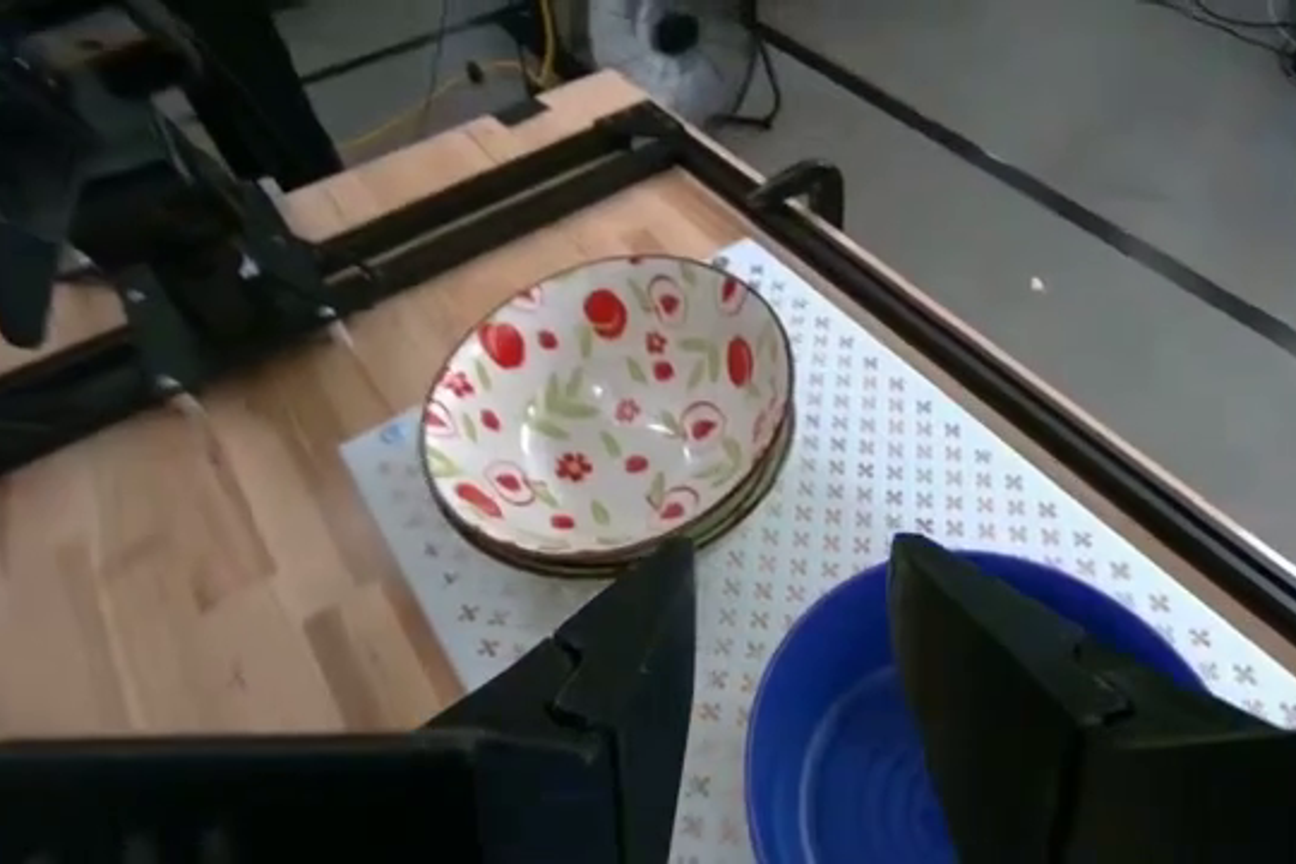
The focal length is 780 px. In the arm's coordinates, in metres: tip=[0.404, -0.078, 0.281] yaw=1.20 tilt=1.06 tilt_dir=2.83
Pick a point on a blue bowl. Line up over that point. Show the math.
Blue bowl: pixel (850, 740)
Where the gripper would land: (817, 819)
Error right in the image: about 0.012 m
Error up in the image: about 0.023 m
Image right, in the arm's axes = (cos(yaw), sin(yaw)) = (cos(1.20), sin(1.20)) = (0.362, 0.932)
Image up, in the arm's axes = (-sin(yaw), cos(yaw)) = (-0.932, 0.362)
Move = error right * image right + error up * image up = 0.012 * (0.362, 0.932) + 0.023 * (-0.932, 0.362) = (-0.017, 0.020) m
Goal = tip + move = (0.404, -0.078) + (-0.017, 0.020) = (0.387, -0.058) m
Distance to move = sqrt((-0.017)^2 + 0.020^2) = 0.026 m
Lined up before moving (within 0.02 m)? 0.026 >= 0.02, so no
